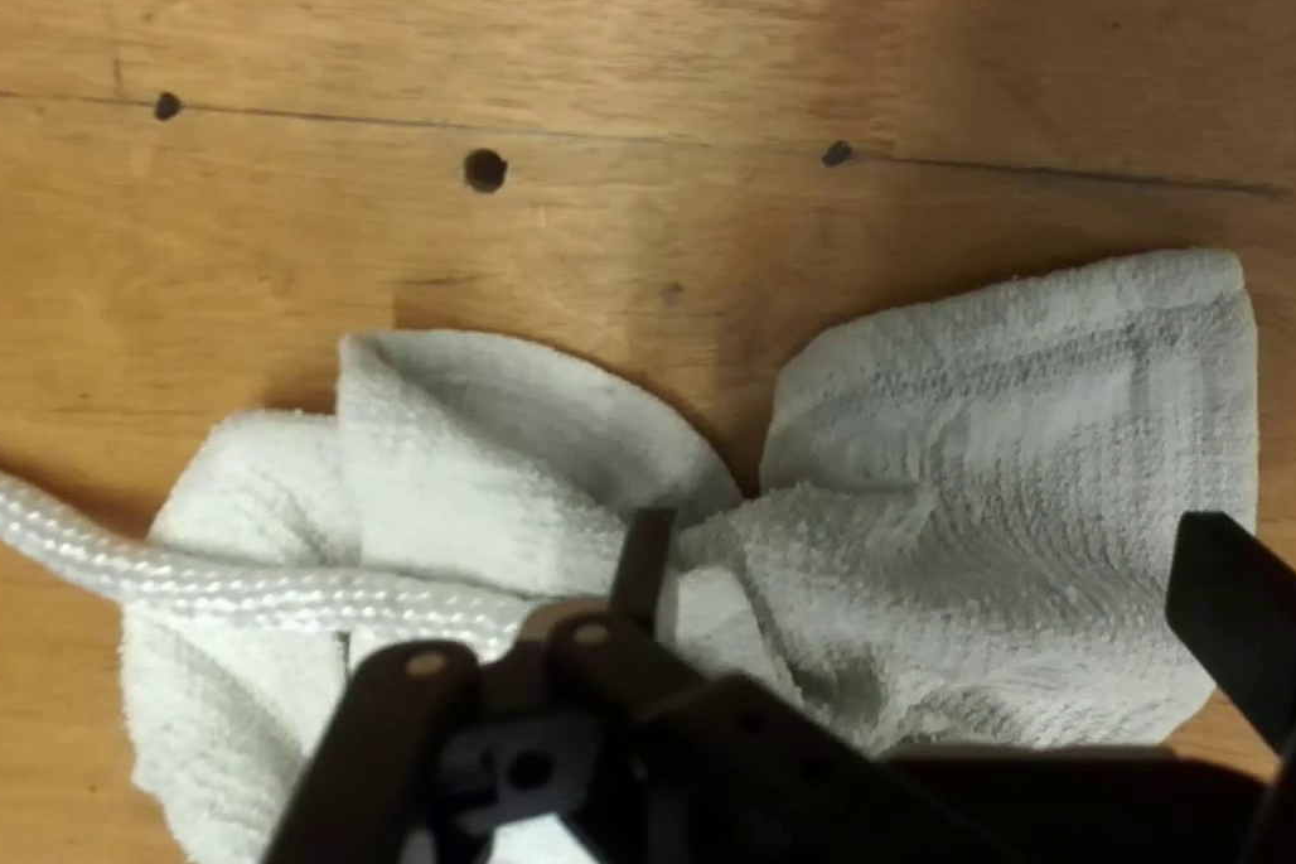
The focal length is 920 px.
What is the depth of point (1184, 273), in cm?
19.7
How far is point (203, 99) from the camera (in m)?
0.201
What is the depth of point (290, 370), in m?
0.220
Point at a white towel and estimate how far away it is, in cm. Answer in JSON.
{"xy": [1009, 424], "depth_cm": 20.4}
